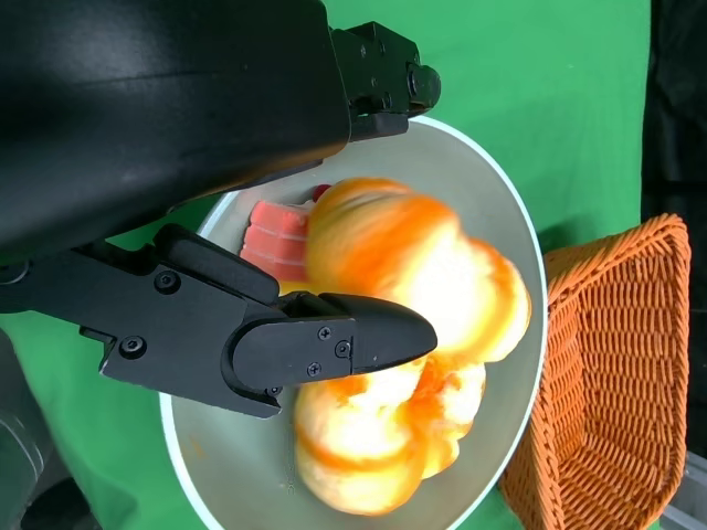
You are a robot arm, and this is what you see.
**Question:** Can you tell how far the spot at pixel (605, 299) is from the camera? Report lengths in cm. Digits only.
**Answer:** 40.4

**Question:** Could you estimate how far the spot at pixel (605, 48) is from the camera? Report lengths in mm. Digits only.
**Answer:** 370

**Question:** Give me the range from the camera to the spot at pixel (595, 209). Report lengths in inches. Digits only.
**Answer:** 16.3

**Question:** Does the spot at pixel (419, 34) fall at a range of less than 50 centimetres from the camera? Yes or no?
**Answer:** yes

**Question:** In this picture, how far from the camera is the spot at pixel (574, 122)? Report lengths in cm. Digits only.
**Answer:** 37.0

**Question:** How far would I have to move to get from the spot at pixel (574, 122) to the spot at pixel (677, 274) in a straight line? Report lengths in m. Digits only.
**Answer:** 0.154

